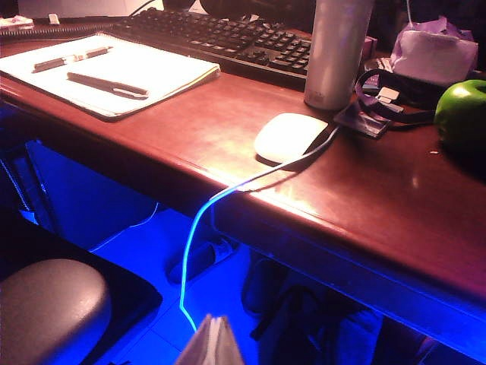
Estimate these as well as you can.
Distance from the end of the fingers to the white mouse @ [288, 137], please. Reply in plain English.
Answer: About 30.3 centimeters straight-line.
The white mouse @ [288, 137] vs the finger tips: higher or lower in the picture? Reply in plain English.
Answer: In the picture, the white mouse @ [288, 137] appears higher than the finger tips.
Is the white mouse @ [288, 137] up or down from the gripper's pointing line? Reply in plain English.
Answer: You'd move down.
